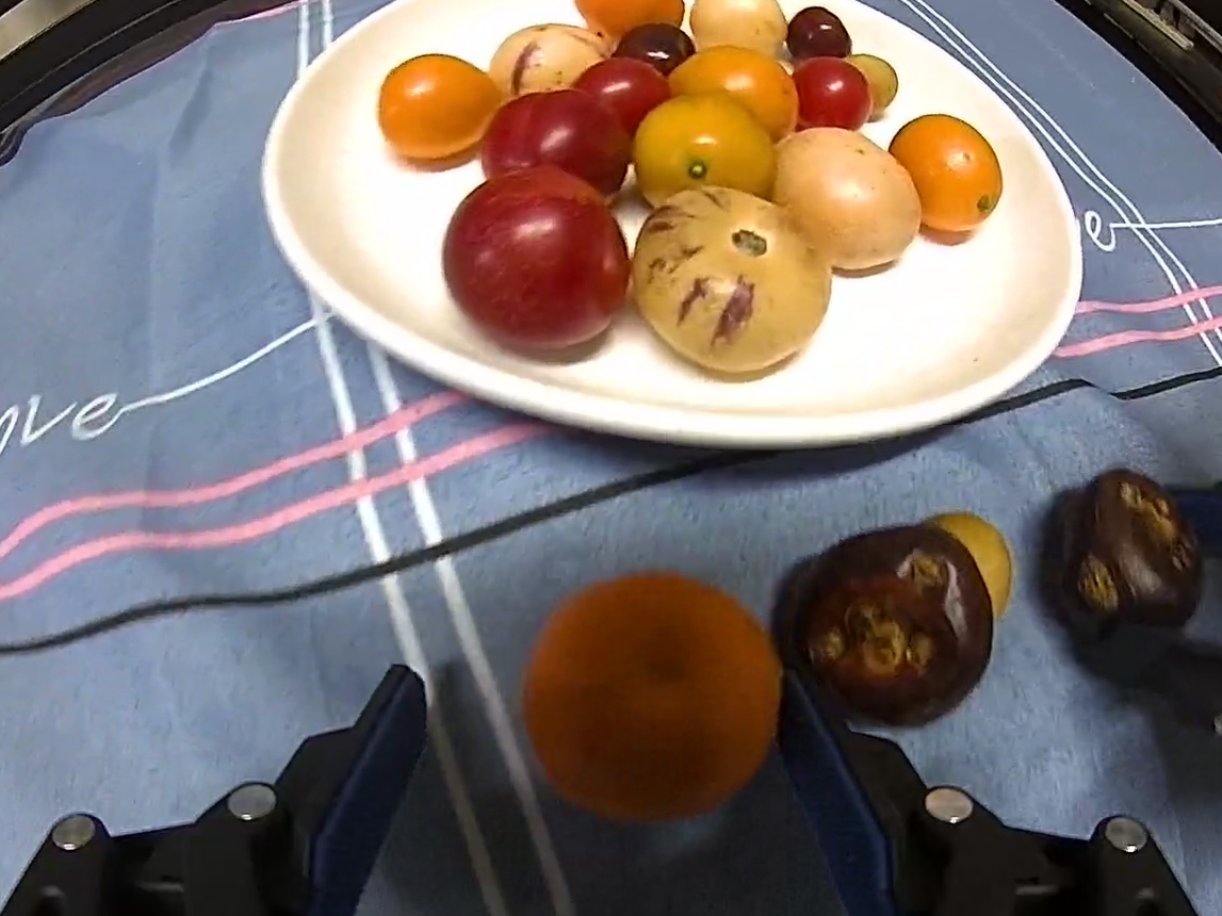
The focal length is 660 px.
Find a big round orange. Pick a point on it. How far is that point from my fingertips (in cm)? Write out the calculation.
Where the fingertips would meet: at (595, 674), depth ≈ 13.1 cm
Big round orange: at (653, 682), depth ≈ 9.8 cm
Forward = object depth − fingertip depth = 9.8 − 13.1 = -3.3 cm
Right of the fingertips ≈ 0.9 cm
Down from the fingertips ≈ -0.7 cm
Total distance = √(forward² + right² + down²) = √((-3.3)² + 0.9² + (-0.7)²) = 3.5 cm
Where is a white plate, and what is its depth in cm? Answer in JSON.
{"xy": [919, 340], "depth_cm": 15.8}
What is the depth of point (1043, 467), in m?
0.149
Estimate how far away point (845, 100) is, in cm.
17.6
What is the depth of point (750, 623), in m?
0.108
